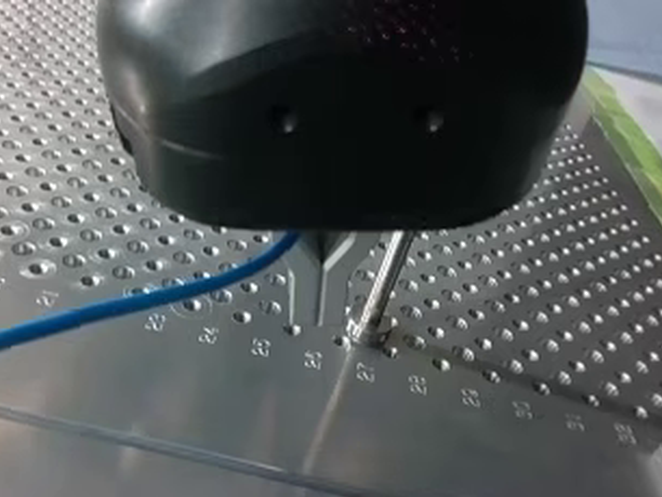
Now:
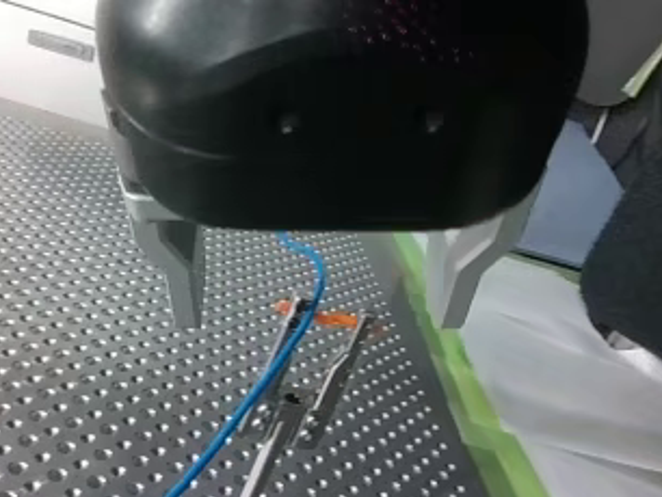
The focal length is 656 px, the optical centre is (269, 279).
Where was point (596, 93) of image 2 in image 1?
out of view
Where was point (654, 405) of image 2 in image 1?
out of view
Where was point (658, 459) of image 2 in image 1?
out of view
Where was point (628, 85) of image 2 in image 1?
out of view
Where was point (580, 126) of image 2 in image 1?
out of view
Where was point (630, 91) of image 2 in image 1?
out of view
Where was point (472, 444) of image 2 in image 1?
out of view
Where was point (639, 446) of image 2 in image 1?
out of view
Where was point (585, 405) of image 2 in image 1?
out of view
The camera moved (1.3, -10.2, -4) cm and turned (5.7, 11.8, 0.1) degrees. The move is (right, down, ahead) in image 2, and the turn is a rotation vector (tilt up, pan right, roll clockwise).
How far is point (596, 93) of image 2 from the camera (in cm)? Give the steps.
Match in image 1: out of view, so can't triangulate
Depth by eye: about 127.5 cm
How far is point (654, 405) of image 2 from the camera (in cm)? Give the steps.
Match in image 1: out of view, so can't triangulate
Depth by eye: about 67.2 cm
